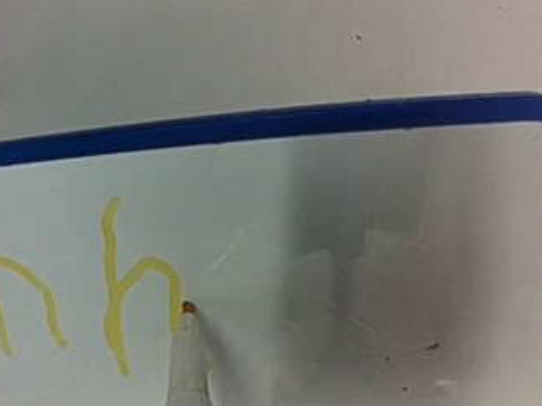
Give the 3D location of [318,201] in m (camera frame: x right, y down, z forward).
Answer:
(0.011, 0.000, 0.135)

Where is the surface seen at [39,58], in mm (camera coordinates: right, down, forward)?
(-197, -127, 469)

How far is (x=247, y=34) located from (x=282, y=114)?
1.111 ft

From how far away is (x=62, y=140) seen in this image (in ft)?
0.44

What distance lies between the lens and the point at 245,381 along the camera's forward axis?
0.16 meters

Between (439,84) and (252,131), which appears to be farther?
(439,84)

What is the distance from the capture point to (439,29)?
1.395 ft

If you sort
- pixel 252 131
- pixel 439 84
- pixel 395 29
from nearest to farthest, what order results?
pixel 252 131
pixel 439 84
pixel 395 29

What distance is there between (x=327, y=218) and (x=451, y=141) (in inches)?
1.32

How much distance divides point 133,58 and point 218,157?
348 mm

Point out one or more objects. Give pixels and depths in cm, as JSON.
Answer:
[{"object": "white marker", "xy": [191, 398], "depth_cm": 11.1}]

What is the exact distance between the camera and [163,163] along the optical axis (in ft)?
0.44

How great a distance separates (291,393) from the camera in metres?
0.16

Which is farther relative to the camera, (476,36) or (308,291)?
(476,36)

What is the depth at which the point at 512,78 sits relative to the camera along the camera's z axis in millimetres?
389

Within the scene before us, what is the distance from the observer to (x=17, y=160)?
13.8 centimetres

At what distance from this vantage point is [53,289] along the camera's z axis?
0.15m
